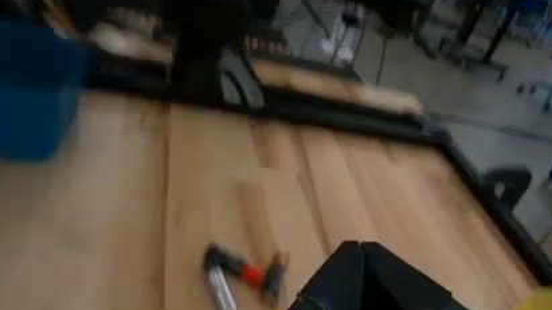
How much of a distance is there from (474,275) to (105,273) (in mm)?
341

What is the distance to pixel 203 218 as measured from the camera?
0.381 meters

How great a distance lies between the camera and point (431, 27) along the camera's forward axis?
15.886 ft

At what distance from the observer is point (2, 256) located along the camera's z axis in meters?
0.299

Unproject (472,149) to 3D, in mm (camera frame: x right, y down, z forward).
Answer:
(1325, -37, 2836)

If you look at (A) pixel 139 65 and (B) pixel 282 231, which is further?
(A) pixel 139 65

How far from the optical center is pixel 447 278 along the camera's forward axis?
1.325ft

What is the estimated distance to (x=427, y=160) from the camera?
60.2cm

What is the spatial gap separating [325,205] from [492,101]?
12.850 feet

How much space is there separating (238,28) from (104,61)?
15.9cm

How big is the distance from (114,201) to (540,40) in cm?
602.8

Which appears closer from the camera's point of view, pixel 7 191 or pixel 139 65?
pixel 7 191

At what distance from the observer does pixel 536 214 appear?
2.420 metres

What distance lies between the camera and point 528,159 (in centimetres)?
299.5

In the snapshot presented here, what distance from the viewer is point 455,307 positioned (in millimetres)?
66

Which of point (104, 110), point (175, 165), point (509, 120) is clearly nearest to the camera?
point (175, 165)

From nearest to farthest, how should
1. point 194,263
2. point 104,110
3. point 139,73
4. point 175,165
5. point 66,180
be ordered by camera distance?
point 194,263
point 66,180
point 175,165
point 104,110
point 139,73

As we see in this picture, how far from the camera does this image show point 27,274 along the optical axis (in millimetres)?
293

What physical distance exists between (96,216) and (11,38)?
0.200 metres

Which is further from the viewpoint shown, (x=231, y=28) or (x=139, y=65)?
(x=139, y=65)

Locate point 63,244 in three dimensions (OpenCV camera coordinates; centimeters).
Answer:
(-15.1, 6.5, 32.0)

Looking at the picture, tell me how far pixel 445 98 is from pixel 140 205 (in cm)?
347.7

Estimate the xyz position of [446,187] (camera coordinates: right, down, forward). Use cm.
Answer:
(22.4, 4.2, 55.2)
